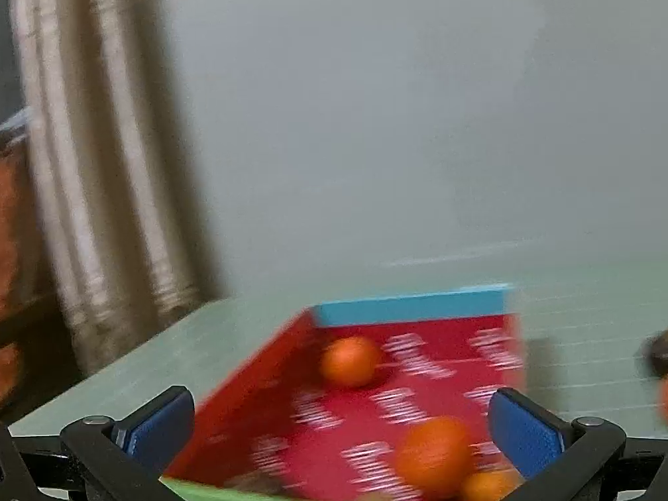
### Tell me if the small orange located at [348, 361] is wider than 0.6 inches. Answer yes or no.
yes

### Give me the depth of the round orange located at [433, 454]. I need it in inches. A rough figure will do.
9 inches

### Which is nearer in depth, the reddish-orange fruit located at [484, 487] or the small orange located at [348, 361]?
the reddish-orange fruit

